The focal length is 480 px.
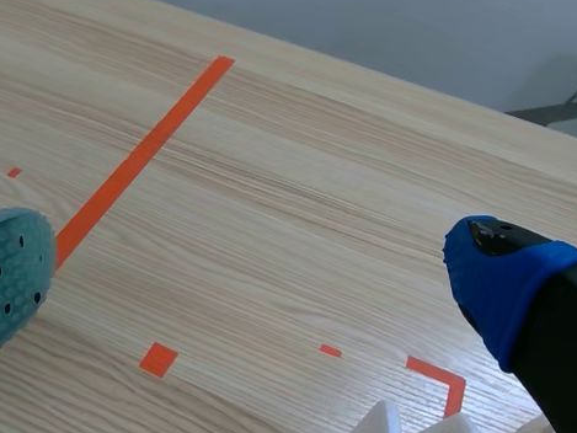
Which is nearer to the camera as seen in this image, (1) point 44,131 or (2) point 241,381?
(2) point 241,381

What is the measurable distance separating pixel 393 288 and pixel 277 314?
94 mm

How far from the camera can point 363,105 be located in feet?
1.667

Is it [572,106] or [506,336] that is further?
[572,106]

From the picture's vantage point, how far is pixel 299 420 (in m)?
0.310

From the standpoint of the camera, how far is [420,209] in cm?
42.9

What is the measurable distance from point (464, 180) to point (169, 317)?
296 mm

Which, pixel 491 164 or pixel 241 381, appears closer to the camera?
pixel 241 381

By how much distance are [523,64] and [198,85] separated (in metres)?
1.173

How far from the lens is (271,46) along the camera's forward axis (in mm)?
558

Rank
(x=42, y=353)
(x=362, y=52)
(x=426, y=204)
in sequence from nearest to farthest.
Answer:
(x=42, y=353) → (x=426, y=204) → (x=362, y=52)

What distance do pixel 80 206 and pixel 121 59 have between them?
20.0 centimetres

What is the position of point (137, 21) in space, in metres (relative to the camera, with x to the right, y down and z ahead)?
(-0.177, -0.228, 0.562)

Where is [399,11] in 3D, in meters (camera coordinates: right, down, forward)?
(0.262, -0.486, 1.133)

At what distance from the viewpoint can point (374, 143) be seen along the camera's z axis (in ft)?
1.557

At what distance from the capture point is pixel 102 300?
0.347 m

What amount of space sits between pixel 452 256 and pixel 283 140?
368 mm

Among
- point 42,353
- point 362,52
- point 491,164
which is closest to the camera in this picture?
point 42,353

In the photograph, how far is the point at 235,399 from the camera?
315 millimetres

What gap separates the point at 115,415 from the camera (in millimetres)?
301

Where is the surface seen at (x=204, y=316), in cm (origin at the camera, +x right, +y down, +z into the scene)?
(-6.0, 7.2, 34.7)

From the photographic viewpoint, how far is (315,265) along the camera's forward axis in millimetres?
384

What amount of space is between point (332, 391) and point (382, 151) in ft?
0.786
